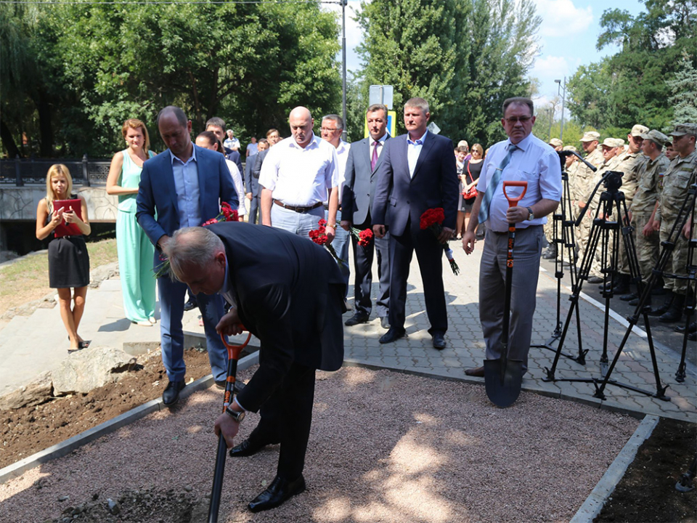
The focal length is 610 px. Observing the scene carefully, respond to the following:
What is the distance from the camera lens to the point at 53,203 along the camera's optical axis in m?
6.34

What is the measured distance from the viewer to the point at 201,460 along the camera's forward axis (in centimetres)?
402

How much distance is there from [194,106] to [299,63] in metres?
6.00

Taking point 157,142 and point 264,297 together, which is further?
point 157,142

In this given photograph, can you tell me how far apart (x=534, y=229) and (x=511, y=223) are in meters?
0.31

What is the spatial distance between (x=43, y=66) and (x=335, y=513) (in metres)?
28.3

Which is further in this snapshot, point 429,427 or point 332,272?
point 429,427

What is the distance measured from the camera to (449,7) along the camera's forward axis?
3972cm

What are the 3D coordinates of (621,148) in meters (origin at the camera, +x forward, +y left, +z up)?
(10.08, -4.53, 1.88)

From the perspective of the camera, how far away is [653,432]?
4277 mm

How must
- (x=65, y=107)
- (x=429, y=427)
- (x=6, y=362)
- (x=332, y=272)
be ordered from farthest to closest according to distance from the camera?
(x=65, y=107), (x=6, y=362), (x=429, y=427), (x=332, y=272)

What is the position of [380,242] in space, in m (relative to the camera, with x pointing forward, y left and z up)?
(6.71, -0.35, 0.20)

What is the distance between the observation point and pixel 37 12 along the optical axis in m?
26.8

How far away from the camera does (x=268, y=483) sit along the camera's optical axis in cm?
379

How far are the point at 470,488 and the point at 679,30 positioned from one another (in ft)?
160

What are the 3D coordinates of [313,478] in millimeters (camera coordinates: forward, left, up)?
(3832, 222, -1369)

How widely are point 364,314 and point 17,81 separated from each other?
79.7 feet

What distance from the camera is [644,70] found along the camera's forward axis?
1699 inches

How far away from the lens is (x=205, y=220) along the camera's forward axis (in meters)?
4.89

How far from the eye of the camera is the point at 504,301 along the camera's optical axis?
482cm

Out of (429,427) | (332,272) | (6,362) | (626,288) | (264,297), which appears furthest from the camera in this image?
(626,288)

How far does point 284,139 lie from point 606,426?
13.3ft

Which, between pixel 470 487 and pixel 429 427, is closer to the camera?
pixel 470 487
